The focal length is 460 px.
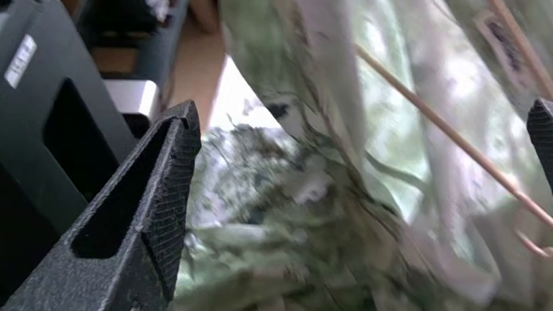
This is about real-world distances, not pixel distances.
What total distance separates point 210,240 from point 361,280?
0.147 m

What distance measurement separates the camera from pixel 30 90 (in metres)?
0.329

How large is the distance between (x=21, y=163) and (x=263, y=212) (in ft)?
0.650

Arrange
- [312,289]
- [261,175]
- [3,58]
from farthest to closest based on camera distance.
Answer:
[261,175], [312,289], [3,58]

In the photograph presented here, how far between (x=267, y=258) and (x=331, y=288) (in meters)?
0.066

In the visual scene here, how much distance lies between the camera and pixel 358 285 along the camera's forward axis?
0.366 m

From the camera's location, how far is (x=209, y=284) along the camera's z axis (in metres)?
0.399

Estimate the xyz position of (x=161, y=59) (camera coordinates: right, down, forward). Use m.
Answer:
(-0.156, -0.133, 0.649)

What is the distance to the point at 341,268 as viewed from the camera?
1.217ft

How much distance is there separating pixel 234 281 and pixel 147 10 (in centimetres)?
44.4

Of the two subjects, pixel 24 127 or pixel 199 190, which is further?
pixel 199 190

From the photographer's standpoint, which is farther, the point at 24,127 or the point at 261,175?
the point at 261,175

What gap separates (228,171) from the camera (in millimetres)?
470

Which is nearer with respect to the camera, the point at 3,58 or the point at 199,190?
the point at 3,58

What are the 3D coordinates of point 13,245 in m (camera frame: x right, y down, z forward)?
(-0.202, 0.069, 0.386)

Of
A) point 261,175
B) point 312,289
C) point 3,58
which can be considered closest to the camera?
point 3,58

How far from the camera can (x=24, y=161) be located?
32.5 cm

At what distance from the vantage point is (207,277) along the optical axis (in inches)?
16.43

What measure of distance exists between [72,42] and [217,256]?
0.709ft

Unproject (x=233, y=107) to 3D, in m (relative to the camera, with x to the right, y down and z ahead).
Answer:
(-0.045, -0.052, 0.506)

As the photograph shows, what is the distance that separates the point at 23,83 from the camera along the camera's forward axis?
12.67 inches

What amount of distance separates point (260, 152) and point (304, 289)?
0.479 feet

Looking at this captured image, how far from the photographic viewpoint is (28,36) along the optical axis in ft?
1.068
